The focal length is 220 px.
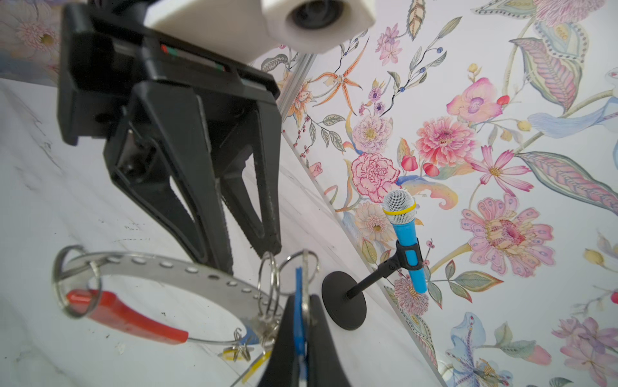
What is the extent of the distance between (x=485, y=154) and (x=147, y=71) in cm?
58.7

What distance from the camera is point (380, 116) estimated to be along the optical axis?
0.62m

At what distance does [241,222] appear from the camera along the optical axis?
0.447 ft

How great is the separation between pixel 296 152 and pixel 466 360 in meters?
0.73

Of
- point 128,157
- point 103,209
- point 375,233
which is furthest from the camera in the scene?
point 375,233

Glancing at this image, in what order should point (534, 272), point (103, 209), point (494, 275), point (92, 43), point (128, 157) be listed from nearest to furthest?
point (92, 43) → point (128, 157) → point (103, 209) → point (534, 272) → point (494, 275)

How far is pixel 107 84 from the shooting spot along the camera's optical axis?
9.3cm

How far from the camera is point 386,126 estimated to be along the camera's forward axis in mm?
606

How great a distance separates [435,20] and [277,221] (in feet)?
2.10

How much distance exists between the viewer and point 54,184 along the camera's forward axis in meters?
0.35

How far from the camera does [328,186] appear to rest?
75.7 cm

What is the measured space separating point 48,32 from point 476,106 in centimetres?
92.2

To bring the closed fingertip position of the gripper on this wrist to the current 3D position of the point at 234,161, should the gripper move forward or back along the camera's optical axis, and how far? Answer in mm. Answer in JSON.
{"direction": "forward", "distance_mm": 46}

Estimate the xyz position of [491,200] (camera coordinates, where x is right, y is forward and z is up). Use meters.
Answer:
(0.402, 0.455, -0.035)

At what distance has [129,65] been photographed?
89 mm

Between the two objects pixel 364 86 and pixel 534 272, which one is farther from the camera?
pixel 364 86

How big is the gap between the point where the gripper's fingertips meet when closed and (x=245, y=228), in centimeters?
5.8

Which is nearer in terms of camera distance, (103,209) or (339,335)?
(103,209)

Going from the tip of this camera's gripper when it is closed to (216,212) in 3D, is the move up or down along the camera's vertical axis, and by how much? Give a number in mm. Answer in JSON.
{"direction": "up", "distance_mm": 38}

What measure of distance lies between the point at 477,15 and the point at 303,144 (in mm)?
560

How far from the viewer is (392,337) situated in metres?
0.49

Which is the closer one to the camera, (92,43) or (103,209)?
(92,43)

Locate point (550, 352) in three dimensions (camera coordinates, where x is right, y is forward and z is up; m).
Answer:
(0.468, 0.405, -0.297)

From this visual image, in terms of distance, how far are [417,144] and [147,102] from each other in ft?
1.95

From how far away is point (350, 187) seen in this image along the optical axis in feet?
2.27

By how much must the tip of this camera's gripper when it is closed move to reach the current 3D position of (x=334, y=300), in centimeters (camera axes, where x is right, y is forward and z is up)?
(7.4, 37.1, -18.7)

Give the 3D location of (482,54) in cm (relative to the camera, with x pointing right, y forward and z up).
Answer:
(38.2, 45.3, 25.1)
